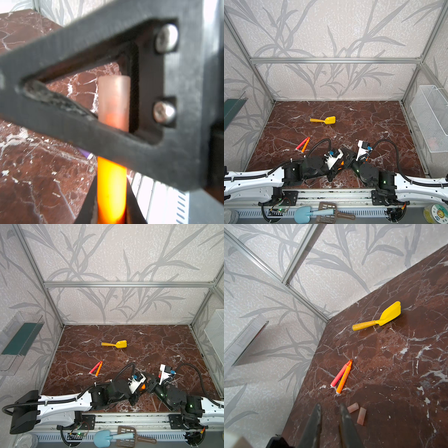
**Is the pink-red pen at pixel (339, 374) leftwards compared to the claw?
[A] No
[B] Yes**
A

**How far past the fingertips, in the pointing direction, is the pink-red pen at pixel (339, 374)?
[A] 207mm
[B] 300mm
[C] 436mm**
B

